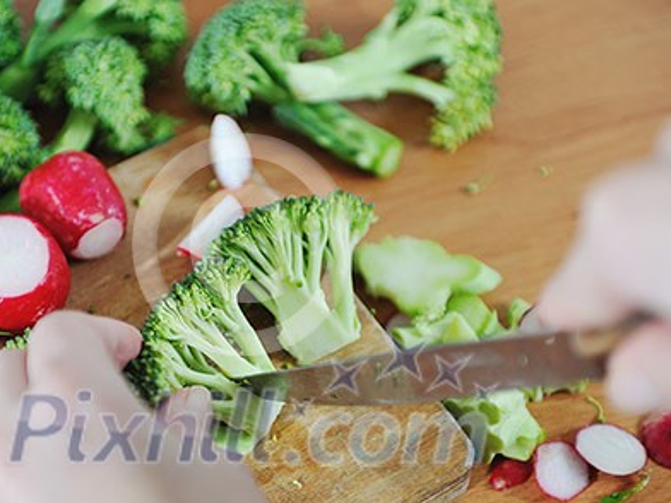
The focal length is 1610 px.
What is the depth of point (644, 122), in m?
0.588
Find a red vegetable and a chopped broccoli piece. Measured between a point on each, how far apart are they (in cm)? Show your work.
Red vegetable: at (11, 272), depth ≈ 50.2 cm
Chopped broccoli piece: at (421, 274), depth ≈ 52.5 cm
Difference across the image ≈ 13.1 cm
Depth difference = 52.5 − 50.2 = 2.3 cm
Distance = √(difference across the image² + depth difference²) = √(13.1² + 2.3²) = 13.3 cm
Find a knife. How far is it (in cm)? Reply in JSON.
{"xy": [447, 370], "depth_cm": 41.7}
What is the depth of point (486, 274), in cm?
52.8
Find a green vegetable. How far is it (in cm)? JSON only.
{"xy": [278, 284], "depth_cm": 50.6}
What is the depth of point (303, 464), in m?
0.487
